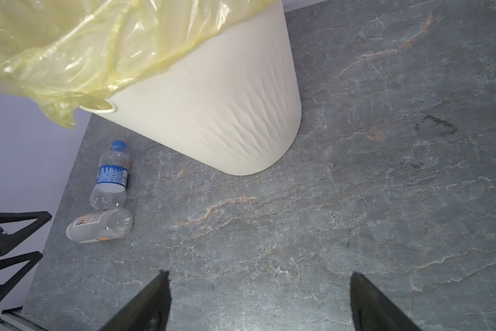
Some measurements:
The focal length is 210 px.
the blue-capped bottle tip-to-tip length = 0.16 metres
